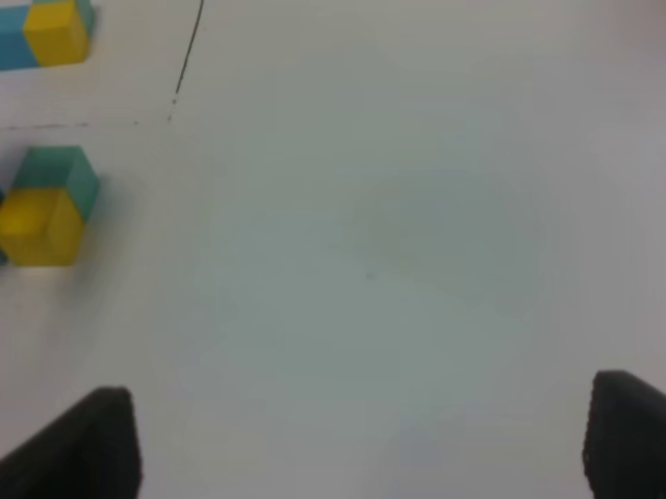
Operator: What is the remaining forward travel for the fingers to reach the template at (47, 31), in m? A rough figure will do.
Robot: 0.38 m
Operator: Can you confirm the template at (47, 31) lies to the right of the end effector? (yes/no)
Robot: no
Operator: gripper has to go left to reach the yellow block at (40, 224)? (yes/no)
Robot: yes
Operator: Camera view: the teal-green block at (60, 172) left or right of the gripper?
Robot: left
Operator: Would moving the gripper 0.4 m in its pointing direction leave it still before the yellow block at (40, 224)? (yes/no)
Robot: no
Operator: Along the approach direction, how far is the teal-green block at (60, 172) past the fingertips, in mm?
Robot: 263 mm
